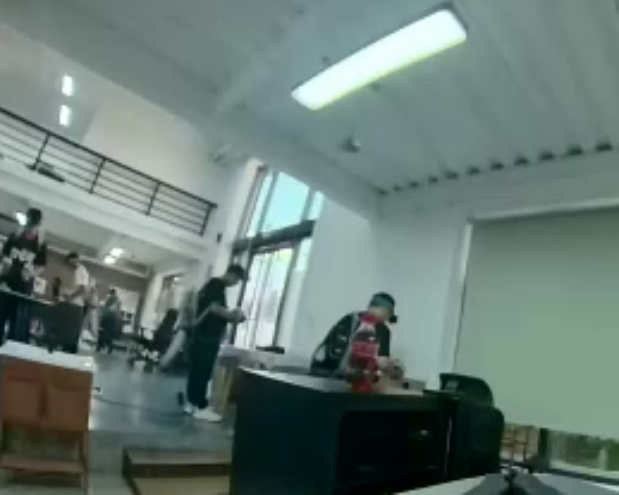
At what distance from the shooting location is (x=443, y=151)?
2.924 meters

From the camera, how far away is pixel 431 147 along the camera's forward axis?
2938 millimetres

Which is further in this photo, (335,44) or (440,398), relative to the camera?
(335,44)

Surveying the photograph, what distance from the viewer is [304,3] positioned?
202.4 cm

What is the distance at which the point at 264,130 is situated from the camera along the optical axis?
10.950ft

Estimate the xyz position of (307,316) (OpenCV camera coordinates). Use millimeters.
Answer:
(-49, 812, 4470)

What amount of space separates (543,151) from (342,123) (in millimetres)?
1643

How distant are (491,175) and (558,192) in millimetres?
676

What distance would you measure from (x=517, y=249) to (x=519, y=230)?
0.583ft

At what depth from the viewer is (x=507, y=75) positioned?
6.235ft

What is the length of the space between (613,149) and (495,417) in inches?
85.60

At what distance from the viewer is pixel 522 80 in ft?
6.167

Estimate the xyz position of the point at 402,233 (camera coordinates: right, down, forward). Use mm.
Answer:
(899, -154, 3596)

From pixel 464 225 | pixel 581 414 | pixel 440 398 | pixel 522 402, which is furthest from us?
pixel 464 225

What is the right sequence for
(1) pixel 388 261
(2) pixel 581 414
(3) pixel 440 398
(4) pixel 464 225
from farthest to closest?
(1) pixel 388 261
(4) pixel 464 225
(2) pixel 581 414
(3) pixel 440 398

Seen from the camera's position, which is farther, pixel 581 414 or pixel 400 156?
pixel 400 156

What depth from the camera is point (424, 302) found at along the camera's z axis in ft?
10.133

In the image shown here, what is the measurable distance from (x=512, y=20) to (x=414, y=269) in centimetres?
226.8

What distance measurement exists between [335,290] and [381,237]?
2.648 feet

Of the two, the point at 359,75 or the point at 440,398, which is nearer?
the point at 440,398

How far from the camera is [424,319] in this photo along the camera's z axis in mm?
3028

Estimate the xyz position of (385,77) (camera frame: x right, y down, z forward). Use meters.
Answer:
(0.430, -1.140, 2.364)

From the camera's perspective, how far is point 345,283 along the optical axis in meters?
4.071
